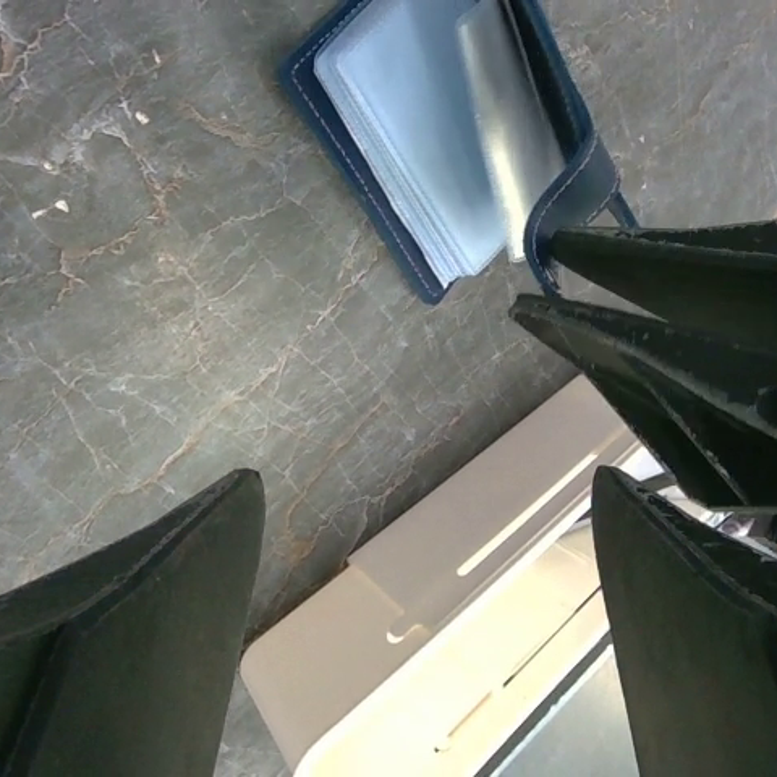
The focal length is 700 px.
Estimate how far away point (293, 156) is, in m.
0.22
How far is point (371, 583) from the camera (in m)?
0.28
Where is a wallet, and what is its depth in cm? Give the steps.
Position in the image: (439, 104)
Edges: (363, 205), (567, 71)
Apparent span = sqrt((567 - 363)**2 + (205 - 71)**2) = 244 px
Physical span ~ 7.7 cm
Distance = focal length * physical span / apparent span = 700 * 7.7 / 244 = 22.1 cm
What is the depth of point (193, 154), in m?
0.20
